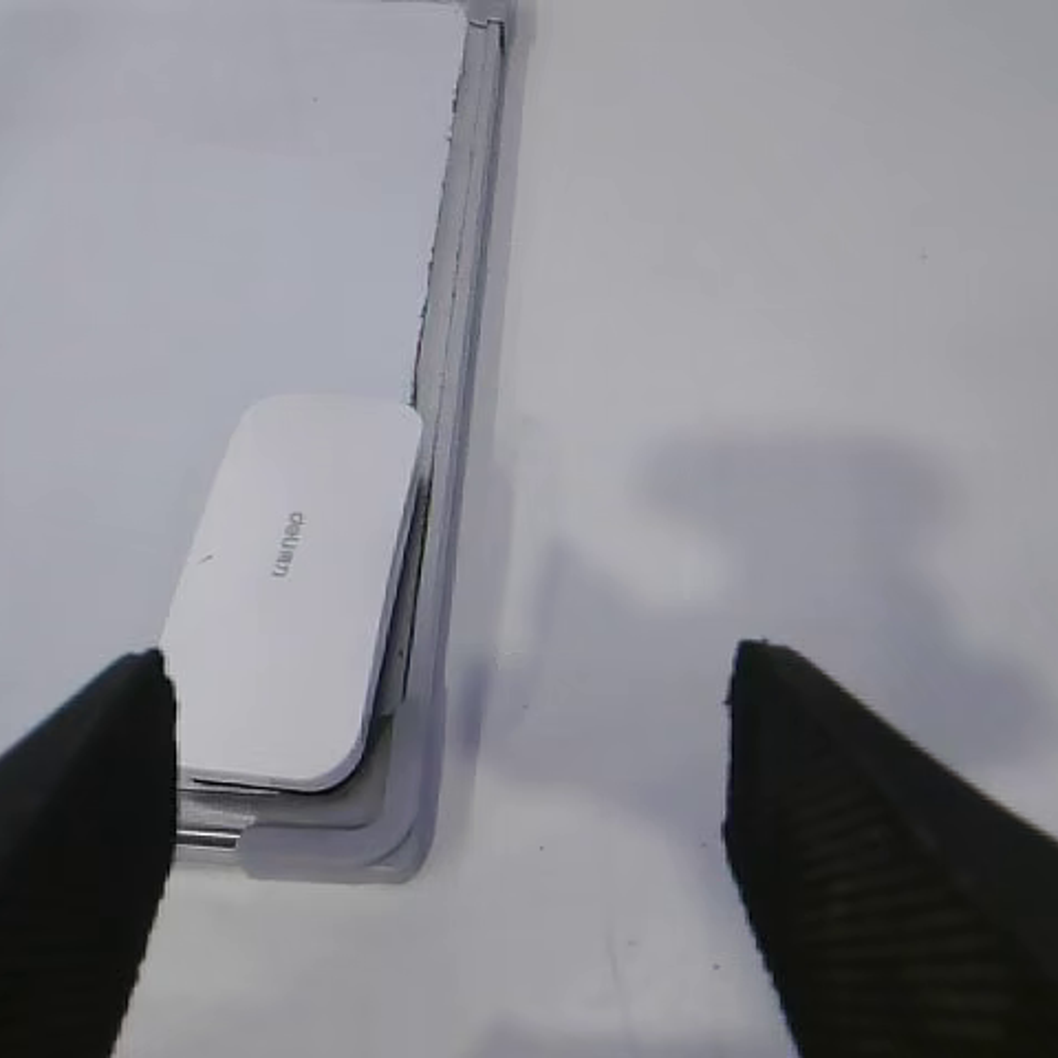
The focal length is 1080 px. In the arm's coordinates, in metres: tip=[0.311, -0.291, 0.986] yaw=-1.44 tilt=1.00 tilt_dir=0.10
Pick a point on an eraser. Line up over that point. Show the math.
Eraser: pixel (292, 587)
Where the gripper would land: (408, 987)
Error right in the picture ≈ -0.034 m
Error up in the picture ≈ 0.099 m
Picture right, in the arm's axes = (cos(yaw), sin(yaw)) = (cos(-1.44), sin(-1.44)) = (0.130, -0.991)
Picture up, in the arm's axes = (-sin(yaw), cos(yaw)) = (0.991, 0.130)
Move = error right · picture right + error up · picture up = -0.034 · (0.130, -0.991) + 0.099 · (0.991, 0.130) = (0.094, 0.047) m
Target = tip + move = (0.311, -0.291) + (0.094, 0.047) = (0.405, -0.244) m
Length of the move = √(0.094² + 0.047²) = 0.105 m
Lined up to begin with (within 0.02 m)? 0.105 ≥ 0.02, so no
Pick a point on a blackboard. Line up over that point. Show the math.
Blackboard: pixel (76, 287)
Where the gripper would land: (408, 987)
Error right in the picture ≈ -0.133 m
Error up in the picture ≈ 0.262 m
Picture right, in the arm's axes = (cos(yaw), sin(yaw)) = (cos(-1.44), sin(-1.44)) = (0.130, -0.991)
Picture up, in the arm's axes = (-sin(yaw), cos(yaw)) = (0.991, 0.130)
Move = error right · picture right + error up · picture up = -0.133 · (0.130, -0.991) + 0.262 · (0.991, 0.130) = (0.242, 0.166) m
Target = tip + move = (0.311, -0.291) + (0.242, 0.166) = (0.553, -0.125) m
Length of the move = √(0.242² + 0.166²) = 0.293 m
Lined up to begin with (within 0.02 m)? 0.293 ≥ 0.02, so no
